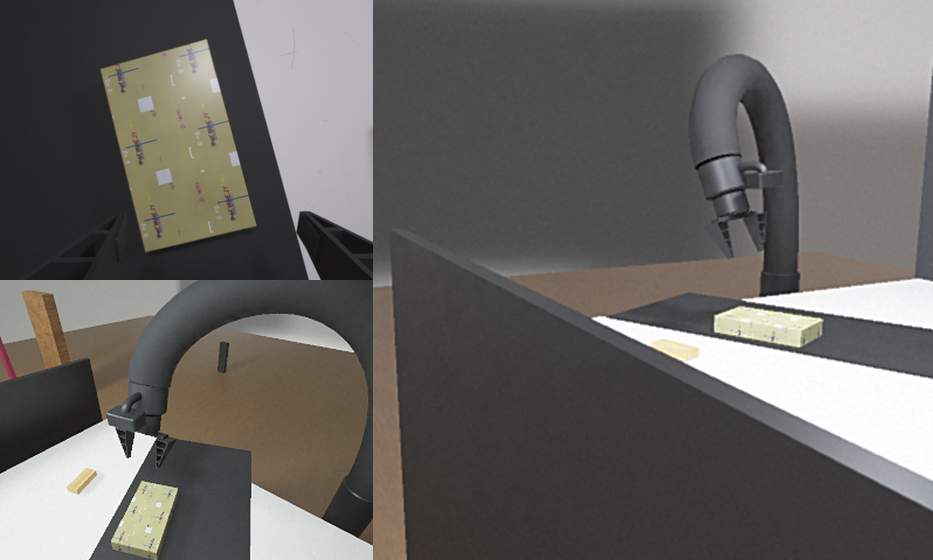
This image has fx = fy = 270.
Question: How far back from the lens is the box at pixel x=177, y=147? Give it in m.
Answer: 0.207 meters

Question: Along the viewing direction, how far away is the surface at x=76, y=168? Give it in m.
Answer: 0.241 meters

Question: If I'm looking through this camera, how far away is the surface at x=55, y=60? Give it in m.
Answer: 0.244 meters

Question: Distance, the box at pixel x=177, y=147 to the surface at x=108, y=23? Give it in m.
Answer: 0.133 meters

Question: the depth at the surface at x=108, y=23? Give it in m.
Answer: 0.242 meters

